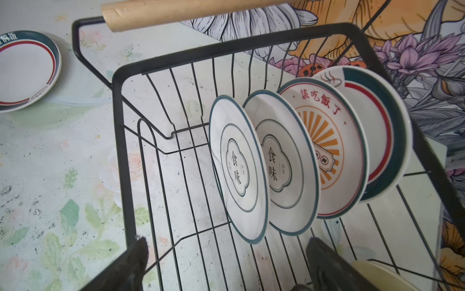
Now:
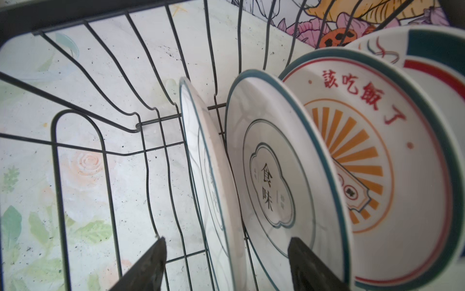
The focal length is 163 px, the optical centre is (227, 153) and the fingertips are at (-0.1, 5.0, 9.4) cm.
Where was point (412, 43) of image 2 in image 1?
[345, 74]
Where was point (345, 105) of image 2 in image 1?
[314, 108]
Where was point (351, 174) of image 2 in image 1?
[323, 148]
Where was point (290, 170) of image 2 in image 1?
[287, 147]
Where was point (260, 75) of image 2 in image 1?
[266, 92]
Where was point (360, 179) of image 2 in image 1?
[328, 150]
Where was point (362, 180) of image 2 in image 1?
[329, 150]
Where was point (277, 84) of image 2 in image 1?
[277, 95]
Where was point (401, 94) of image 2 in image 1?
[337, 98]
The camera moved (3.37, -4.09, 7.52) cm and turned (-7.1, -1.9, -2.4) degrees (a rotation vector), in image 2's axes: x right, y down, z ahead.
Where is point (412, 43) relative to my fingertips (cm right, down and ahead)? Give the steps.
Same point in image 1: (345, 74)
Lens distortion: small
Without the rotation = (345, 74) rotated by (7.1, 1.9, 2.4) degrees = (366, 51)
Parallax in x = 366 - 412 = -46 px
Pixels from centre = 366 - 227 = 139 px
Depth = (focal length * move right - pixels from centre * move ahead) / parallax = (163 * 3.37 - 139 * 7.52) / (-46) = (549.31 - 1045.28) / (-46) = -495.97 / (-46) = 10.8 cm
Right of the camera: about 12.2 cm
Down from the camera: about -6.8 cm
From the fingertips = (right, down, depth) - fingertips = (12.2, -6.8, 10.8) - (-0.1, 5.0, 9.4) = (12.3, -11.8, 1.4) cm
Between the fingers? no
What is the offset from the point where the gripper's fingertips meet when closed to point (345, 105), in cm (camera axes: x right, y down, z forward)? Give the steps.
Same point in image 1: (314, 108)
Lens distortion: small
Without the rotation = (314, 108) rotated by (7.1, 1.9, 2.4) degrees = (327, 88)
Parallax in x = 327 - 345 = -18 px
Pixels from centre = 327 - 227 = 100 px
Depth = (focal length * move right - pixels from centre * move ahead) / parallax = (163 * 3.37 - 100 * 7.52) / (-18) = (549.31 - 752) / (-18) = -202.69 / (-18) = 11.3 cm
Right of the camera: about 8.2 cm
Down from the camera: about -3.1 cm
From the fingertips = (right, down, depth) - fingertips = (8.2, -3.1, 11.3) - (-0.1, 5.0, 9.4) = (8.3, -8.1, 1.9) cm
Between the fingers? no
